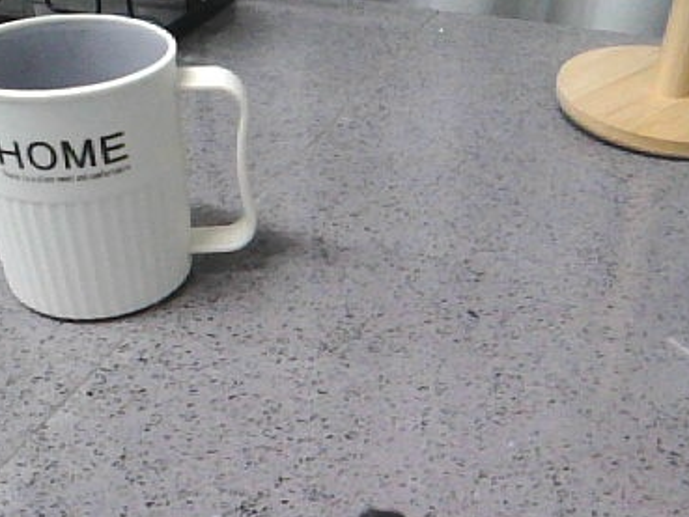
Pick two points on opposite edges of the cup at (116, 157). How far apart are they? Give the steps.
True span ~ 11.3 cm
Endpoints: (71, 15), (161, 300)
Span in the image = sqrt((161 - 71)**2 + (300 - 15)**2) = 299 px
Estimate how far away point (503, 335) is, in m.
0.36
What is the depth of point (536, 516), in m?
0.28
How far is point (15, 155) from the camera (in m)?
0.31
